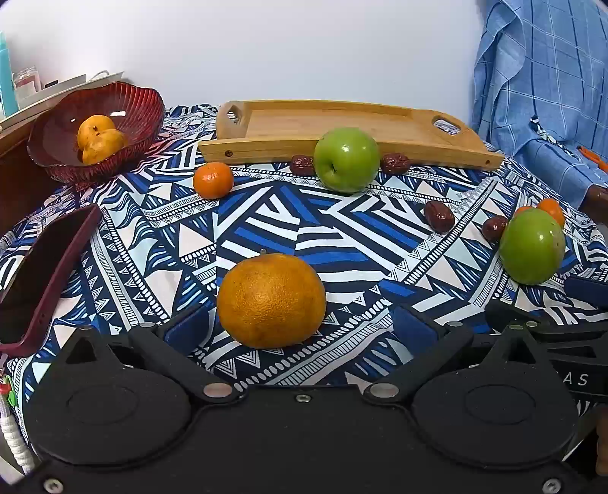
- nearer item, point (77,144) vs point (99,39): Point (77,144)
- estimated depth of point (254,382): 11.8 cm
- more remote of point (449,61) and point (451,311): Point (449,61)
